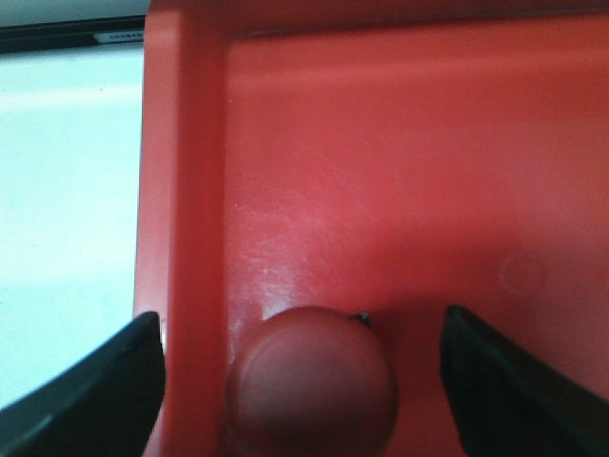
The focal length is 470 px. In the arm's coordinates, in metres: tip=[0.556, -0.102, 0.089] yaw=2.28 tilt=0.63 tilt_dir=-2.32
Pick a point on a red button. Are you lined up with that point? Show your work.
Red button: at (312, 380)
Where the gripper would land if lowered straight down: (313, 346)
Offset right in the image ≈ 0.001 m
Offset up in the image ≈ -0.007 m
Image right, in the arm's axes = (cos(yaw), sin(yaw)) = (cos(2.28), sin(2.28)) = (-0.651, 0.759)
Image up, in the arm's axes = (-sin(yaw), cos(yaw)) = (-0.759, -0.651)
Move = offset right * image right + offset up * image up = 0.001 * (-0.651, 0.759) + (-0.007) * (-0.759, -0.651) = (0.005, 0.005) m
Goal = tip + move = (0.556, -0.102) + (0.005, 0.005) = (0.561, -0.097) m
Length of the move = sqrt(0.005^2 + 0.005^2) = 0.007 m
Lined up (within 0.02 m)? 0.007 < 0.02, so yes
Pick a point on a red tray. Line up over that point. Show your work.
Red tray: at (399, 171)
Where the gripper would land if lowered straight down: (313, 346)
Offset right in the image ≈ 0.032 m
Offset up in the image ≈ 0.068 m
Image right, in the arm's axes = (cos(yaw), sin(yaw)) = (cos(2.28), sin(2.28)) = (-0.651, 0.759)
Image up, in the arm's axes = (-sin(yaw), cos(yaw)) = (-0.759, -0.651)
Move = offset right * image right + offset up * image up = 0.032 * (-0.651, 0.759) + 0.068 * (-0.759, -0.651) = (-0.072, -0.020) m
Goal = tip + move = (0.556, -0.102) + (-0.072, -0.020) = (0.484, -0.122) m
Length of the move = sqrt((-0.072)^2 + (-0.020)^2) = 0.075 m
Lined up to begin with (within 0.02 m)? 0.075 >= 0.02, so no
